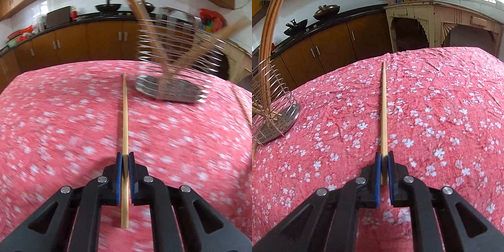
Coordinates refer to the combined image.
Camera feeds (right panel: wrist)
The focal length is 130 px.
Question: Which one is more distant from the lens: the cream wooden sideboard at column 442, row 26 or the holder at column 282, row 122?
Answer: cream wooden sideboard

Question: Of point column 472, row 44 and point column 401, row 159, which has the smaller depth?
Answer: point column 401, row 159

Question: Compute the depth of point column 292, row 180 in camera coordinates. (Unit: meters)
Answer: 0.125

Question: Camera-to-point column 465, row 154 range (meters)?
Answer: 0.108

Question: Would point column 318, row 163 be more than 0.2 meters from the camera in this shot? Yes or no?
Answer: no

